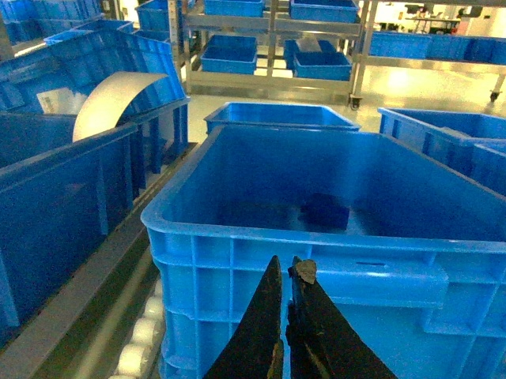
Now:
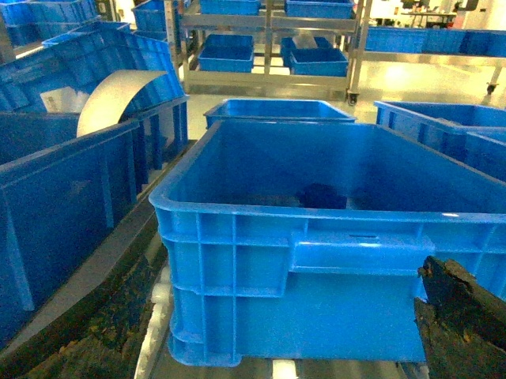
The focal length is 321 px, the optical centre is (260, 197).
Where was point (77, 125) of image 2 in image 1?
[73, 128]
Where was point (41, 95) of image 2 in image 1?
[37, 95]
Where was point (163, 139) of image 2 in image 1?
[162, 141]
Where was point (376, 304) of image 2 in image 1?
[382, 333]
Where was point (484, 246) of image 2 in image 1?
[500, 277]
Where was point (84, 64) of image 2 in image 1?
[82, 65]
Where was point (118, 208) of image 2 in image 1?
[113, 213]
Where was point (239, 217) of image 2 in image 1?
[237, 241]
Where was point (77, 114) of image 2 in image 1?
[74, 115]
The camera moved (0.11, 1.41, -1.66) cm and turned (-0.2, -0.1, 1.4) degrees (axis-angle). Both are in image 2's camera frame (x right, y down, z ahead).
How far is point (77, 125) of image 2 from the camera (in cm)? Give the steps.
Same point in image 1: (73, 128)
Lens distortion: small
Corrected for the turn = (73, 128) rotated by (0.2, 0.1, -1.4) degrees = (72, 131)
Disparity in y = 131 - 125 = 6 px, too small to triangulate
Depth ≈ 57.9 cm
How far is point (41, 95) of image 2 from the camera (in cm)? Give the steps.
Same point in image 1: (37, 95)
Lens distortion: small
Corrected for the turn = (37, 95) rotated by (0.2, 0.1, -1.4) degrees = (35, 99)
Disparity in x = 35 - 41 = -6 px, too small to triangulate
Depth ≈ 61.1 cm
